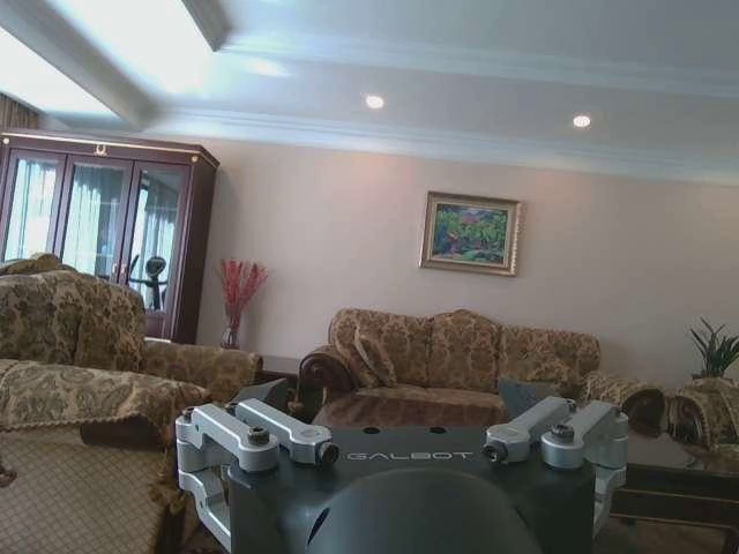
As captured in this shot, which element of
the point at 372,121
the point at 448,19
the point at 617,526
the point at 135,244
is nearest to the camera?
the point at 617,526

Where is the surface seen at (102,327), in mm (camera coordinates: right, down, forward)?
(-1065, 171, 1792)

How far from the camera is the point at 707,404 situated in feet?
7.791

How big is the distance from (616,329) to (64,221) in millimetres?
4232

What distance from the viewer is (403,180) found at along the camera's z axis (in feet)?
12.011

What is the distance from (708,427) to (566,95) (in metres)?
2.087

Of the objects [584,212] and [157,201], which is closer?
[157,201]

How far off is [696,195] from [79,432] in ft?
14.197

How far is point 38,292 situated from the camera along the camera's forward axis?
1564 millimetres

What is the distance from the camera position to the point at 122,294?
2.090 m

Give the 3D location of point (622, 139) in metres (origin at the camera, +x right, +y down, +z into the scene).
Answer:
(1.929, -1.111, 3.448)

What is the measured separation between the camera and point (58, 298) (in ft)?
5.435

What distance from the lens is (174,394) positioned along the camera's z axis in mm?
1340

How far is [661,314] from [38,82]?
15.773 feet

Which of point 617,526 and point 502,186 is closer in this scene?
point 617,526

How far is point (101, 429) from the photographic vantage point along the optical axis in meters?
1.266

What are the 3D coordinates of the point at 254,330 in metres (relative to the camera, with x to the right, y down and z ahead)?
(-0.915, 0.368, 3.585)

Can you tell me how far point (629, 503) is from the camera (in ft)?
5.105

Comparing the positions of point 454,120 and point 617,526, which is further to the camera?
point 454,120

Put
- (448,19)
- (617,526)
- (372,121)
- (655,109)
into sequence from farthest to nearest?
(372,121)
(655,109)
(448,19)
(617,526)

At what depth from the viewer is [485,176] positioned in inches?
144.01

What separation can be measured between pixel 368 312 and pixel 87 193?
2.237 meters

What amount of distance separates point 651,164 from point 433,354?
237.5 centimetres
